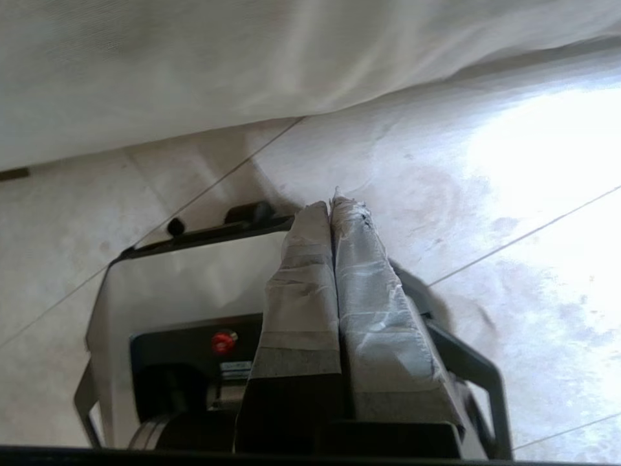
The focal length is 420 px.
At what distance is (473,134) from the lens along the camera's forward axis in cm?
66.6

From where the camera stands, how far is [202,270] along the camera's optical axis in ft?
1.618

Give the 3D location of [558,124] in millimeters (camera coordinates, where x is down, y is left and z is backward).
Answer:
(-163, -373, -631)

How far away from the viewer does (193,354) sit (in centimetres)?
53.0

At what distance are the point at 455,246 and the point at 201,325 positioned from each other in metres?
0.444

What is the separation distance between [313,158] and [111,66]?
0.545m

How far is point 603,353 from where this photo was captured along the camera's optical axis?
704 millimetres

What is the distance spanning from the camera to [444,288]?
73.8 cm

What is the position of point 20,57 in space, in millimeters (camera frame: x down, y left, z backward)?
(-88, 145, -201)

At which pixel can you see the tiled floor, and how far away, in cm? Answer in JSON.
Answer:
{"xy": [527, 258], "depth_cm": 69.2}

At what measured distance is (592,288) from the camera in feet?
2.232

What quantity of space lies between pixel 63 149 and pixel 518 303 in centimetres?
70.2

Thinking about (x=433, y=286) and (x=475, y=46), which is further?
(x=433, y=286)

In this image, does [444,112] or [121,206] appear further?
[121,206]

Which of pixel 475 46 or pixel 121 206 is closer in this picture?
pixel 475 46

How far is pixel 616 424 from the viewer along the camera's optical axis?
29.02 inches

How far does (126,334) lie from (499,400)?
18.77 inches

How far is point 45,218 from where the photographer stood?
848mm
